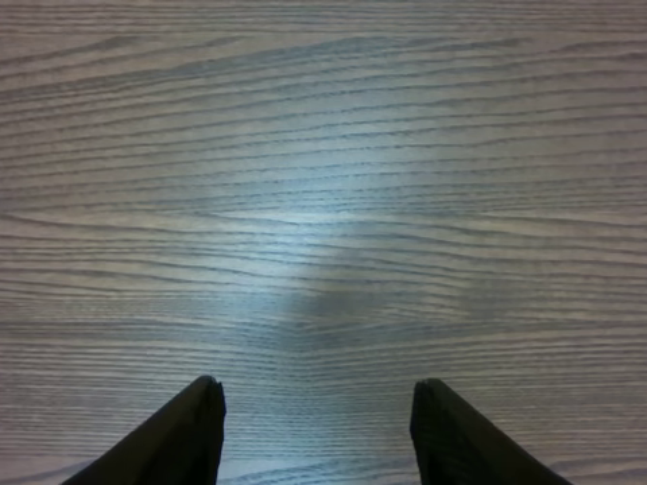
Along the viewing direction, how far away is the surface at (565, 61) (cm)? 29.5
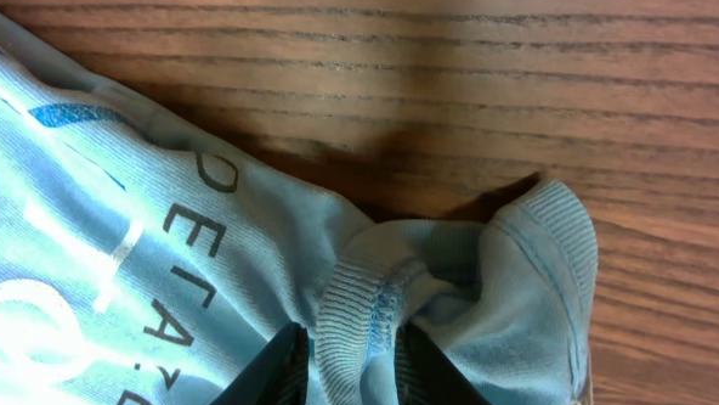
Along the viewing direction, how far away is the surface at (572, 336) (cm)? 11.4
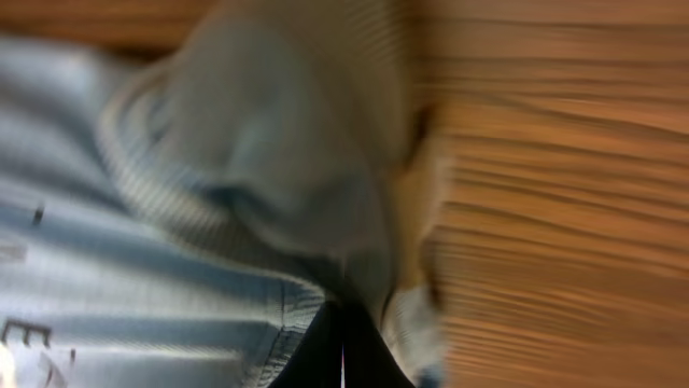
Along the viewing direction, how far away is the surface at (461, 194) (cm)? 11.2
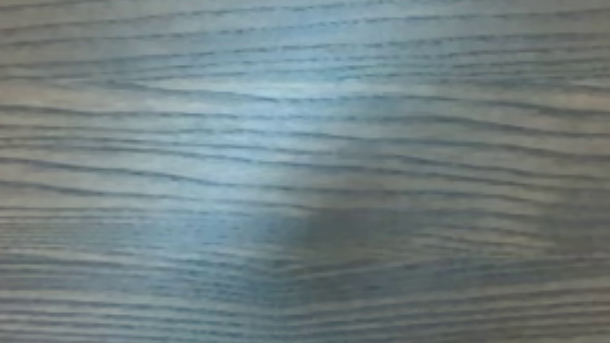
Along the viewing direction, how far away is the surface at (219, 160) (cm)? 29.1
